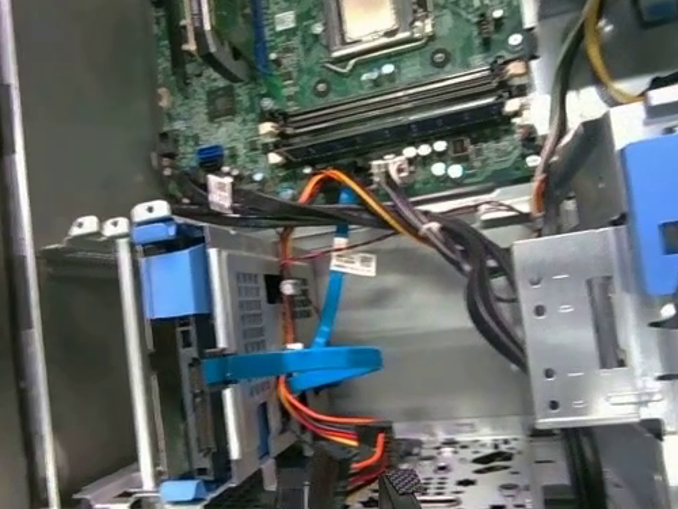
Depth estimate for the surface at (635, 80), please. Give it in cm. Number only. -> 31.6
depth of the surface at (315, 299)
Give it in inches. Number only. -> 13.4
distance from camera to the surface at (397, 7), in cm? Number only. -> 34.1
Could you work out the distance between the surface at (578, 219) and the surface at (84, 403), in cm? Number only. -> 25.7
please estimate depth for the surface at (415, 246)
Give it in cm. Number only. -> 35.0
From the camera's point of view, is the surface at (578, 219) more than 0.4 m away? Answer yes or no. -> No
